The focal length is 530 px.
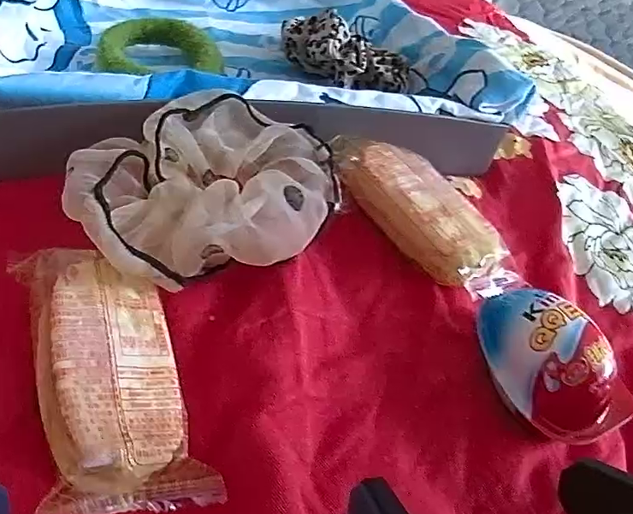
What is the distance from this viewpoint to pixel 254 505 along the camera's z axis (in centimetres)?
13.9

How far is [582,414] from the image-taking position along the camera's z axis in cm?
17.0

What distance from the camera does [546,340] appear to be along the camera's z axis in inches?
7.00

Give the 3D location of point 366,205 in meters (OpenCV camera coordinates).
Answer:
(0.023, -0.023, 0.239)

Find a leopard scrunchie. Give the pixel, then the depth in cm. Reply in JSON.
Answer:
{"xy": [342, 53], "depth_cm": 28.7}

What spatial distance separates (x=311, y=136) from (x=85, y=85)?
0.10 meters

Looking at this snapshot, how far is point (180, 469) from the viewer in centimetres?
14.2

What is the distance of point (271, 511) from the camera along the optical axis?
0.454ft

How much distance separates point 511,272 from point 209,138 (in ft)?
0.47

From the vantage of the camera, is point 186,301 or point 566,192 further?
point 566,192

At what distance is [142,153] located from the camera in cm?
17.7

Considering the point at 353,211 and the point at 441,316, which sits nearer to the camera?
the point at 441,316

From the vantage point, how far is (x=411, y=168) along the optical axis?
0.24m

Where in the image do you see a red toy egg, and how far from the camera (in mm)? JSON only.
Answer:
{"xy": [556, 365], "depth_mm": 173}

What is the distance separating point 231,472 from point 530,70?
0.46m

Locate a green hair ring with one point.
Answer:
(158, 49)

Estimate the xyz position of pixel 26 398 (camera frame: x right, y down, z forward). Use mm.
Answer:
(-91, 44, 144)

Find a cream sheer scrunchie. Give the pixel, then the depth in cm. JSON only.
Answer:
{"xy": [201, 203], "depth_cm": 16.2}

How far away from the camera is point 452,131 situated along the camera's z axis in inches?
10.97

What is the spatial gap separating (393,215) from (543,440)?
0.11 metres

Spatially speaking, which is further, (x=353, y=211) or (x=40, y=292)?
(x=353, y=211)
